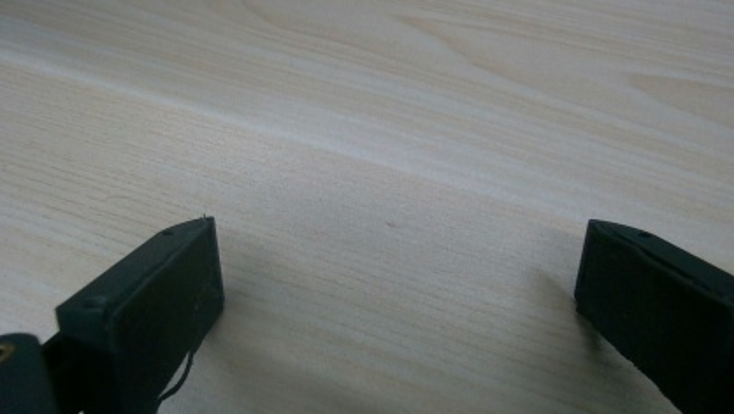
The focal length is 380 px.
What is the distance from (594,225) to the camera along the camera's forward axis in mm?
80

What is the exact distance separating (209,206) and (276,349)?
4.6 centimetres

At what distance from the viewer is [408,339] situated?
9.5 cm

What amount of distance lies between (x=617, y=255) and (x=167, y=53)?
6.08 inches

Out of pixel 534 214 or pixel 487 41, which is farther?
pixel 487 41

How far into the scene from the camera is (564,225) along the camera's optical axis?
11.0 centimetres

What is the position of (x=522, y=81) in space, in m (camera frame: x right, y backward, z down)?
(0.056, -0.137, -0.045)

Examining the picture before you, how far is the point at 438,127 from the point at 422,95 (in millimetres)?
15

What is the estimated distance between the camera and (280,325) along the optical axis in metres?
0.096

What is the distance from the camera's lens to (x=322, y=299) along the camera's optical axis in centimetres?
9.9

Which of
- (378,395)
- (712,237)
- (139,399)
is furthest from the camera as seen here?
(712,237)

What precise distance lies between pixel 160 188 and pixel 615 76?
160 mm

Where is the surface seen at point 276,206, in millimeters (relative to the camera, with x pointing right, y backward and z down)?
(-26, -112, 0)

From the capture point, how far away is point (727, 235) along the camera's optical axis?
0.360ft

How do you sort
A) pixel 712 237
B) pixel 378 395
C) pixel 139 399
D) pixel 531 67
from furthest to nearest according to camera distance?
pixel 531 67 → pixel 712 237 → pixel 378 395 → pixel 139 399

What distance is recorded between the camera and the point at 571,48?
145mm

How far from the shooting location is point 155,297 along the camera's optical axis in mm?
61

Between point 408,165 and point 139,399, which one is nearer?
point 139,399

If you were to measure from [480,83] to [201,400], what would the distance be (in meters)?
0.128

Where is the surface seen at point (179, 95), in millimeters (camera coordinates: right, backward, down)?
(-65, -131, -39)

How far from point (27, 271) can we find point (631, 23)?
0.734 ft

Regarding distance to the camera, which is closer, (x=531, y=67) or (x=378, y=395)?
(x=378, y=395)

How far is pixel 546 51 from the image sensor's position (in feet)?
0.473
